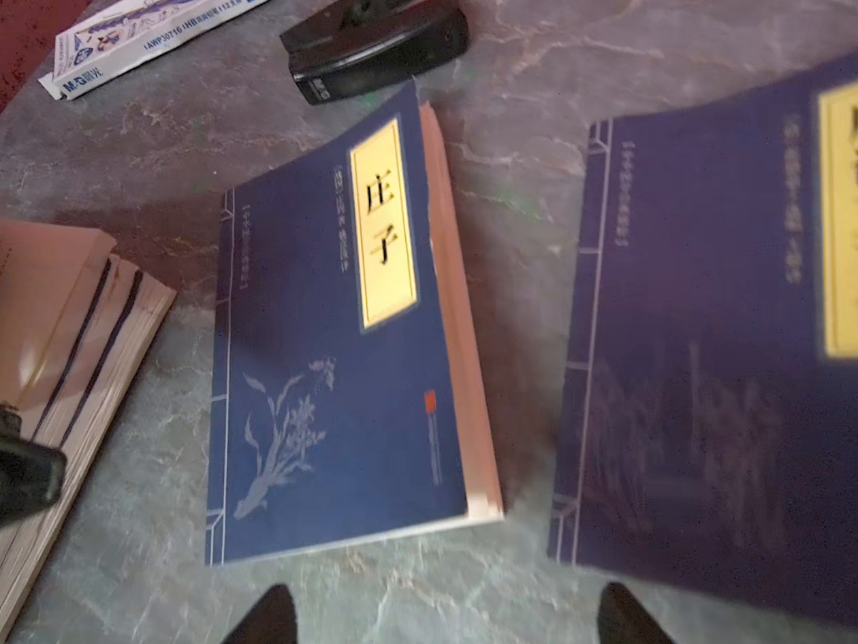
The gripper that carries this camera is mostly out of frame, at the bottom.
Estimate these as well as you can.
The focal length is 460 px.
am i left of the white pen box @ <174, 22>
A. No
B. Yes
A

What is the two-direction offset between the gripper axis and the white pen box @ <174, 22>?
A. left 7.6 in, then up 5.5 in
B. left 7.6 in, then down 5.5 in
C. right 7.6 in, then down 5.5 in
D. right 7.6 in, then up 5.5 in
A

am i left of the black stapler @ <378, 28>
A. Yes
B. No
B

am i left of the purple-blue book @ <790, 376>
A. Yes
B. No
A

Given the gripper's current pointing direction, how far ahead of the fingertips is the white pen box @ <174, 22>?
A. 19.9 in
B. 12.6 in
B

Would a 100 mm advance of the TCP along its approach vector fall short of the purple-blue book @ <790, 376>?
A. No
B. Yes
A

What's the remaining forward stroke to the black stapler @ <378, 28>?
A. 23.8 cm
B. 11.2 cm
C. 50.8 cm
A

